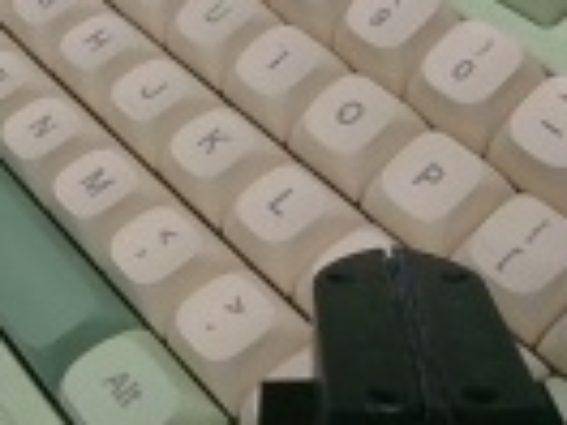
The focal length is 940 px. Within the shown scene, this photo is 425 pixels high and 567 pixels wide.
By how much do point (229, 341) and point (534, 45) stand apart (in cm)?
7.2

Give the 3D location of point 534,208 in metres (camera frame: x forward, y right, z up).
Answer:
(0.136, 0.037, 0.001)

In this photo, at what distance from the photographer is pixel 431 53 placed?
0.154 meters

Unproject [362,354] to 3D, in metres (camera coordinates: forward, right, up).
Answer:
(0.079, 0.007, -0.012)

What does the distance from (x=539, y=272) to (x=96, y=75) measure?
9.1 cm

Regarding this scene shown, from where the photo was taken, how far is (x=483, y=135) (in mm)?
148

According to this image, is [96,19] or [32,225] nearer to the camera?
[32,225]

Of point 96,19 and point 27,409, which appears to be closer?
point 27,409

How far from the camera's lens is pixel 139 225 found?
0.153 m

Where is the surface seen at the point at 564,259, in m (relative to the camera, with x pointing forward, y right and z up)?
(0.130, 0.039, -0.007)

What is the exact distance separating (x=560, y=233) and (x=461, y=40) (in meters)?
0.039

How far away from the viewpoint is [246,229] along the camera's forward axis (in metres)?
0.148

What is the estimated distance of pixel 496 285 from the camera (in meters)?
0.132

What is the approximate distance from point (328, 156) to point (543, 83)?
0.036 m

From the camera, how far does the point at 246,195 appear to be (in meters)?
0.151

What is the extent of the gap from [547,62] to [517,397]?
0.318 feet

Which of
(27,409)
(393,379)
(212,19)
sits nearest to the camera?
(393,379)

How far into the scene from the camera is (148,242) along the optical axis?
0.493 feet

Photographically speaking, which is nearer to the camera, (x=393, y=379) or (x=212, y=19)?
(x=393, y=379)

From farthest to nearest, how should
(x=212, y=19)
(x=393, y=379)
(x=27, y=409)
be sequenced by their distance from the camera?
(x=212, y=19) → (x=27, y=409) → (x=393, y=379)

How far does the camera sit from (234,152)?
6.18 inches

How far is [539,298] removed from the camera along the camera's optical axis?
5.06 inches

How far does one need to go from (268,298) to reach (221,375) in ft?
0.046
